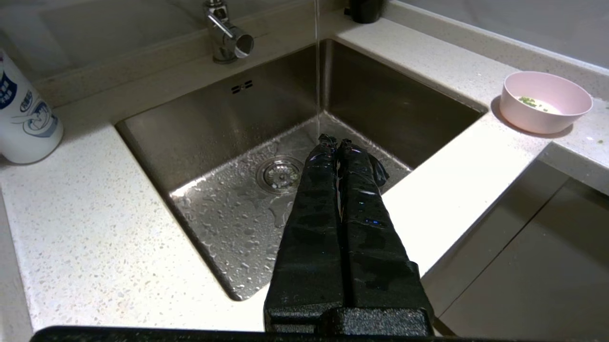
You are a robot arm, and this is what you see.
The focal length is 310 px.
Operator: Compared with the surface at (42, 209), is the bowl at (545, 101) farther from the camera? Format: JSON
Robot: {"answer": true}
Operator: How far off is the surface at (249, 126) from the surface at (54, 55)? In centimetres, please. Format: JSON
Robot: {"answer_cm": 35.6}
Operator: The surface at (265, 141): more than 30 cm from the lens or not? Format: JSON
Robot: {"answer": true}
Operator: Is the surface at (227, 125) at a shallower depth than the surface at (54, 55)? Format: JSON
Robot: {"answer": false}
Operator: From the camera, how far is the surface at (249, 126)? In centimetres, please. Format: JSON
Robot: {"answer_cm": 70.2}
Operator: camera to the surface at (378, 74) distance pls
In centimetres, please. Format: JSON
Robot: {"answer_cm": 65.1}
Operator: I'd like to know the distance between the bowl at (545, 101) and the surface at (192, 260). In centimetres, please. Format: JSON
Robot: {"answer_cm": 60.0}
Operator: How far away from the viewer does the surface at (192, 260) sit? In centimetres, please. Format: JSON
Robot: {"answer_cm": 33.6}
